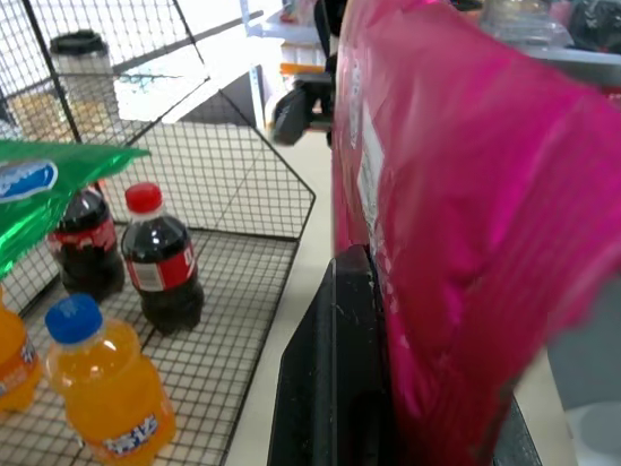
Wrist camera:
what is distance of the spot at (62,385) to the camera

About 10.8in from the camera.

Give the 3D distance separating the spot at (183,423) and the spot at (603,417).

It's about 18.0in.

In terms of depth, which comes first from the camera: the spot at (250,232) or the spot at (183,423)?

The spot at (183,423) is nearer the lens.

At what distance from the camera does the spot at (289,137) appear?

The depth is 9.9in.

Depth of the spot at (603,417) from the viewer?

Roughly 19.3in.

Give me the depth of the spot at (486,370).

Approximately 2.3in.

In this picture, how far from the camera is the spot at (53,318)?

Estimated at 10.4in.

